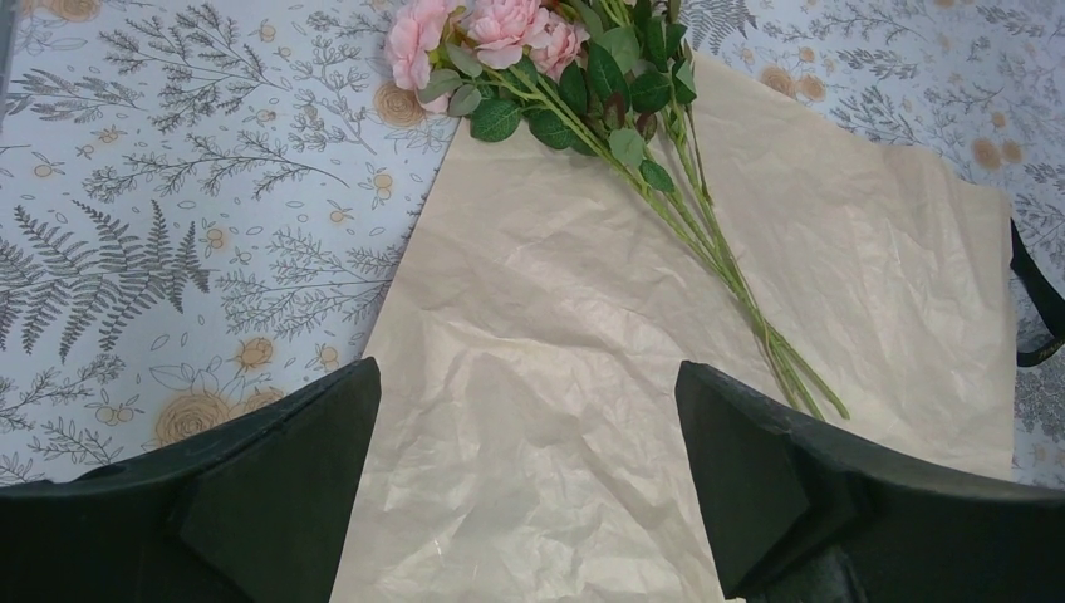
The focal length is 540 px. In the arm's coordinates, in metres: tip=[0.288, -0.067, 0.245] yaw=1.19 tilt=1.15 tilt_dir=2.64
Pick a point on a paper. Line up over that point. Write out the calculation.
Paper: at (526, 501)
Where the gripper would land: (442, 420)
Offset right in the picture ≈ 0.055 m
Offset up in the picture ≈ -0.051 m
Picture right, in the arm's axes = (cos(yaw), sin(yaw)) = (cos(1.19), sin(1.19)) = (0.372, 0.928)
Picture up, in the arm's axes = (-sin(yaw), cos(yaw)) = (-0.928, 0.372)
Move = offset right · picture right + offset up · picture up = 0.055 · (0.372, 0.928) + (-0.051) · (-0.928, 0.372) = (0.068, 0.032) m
New position = tip + move = (0.288, -0.067) + (0.068, 0.032) = (0.356, -0.035) m
Distance to move = √(0.068² + 0.032²) = 0.075 m
Already lined up (within 0.02 m)? 0.075 ≥ 0.02, so no
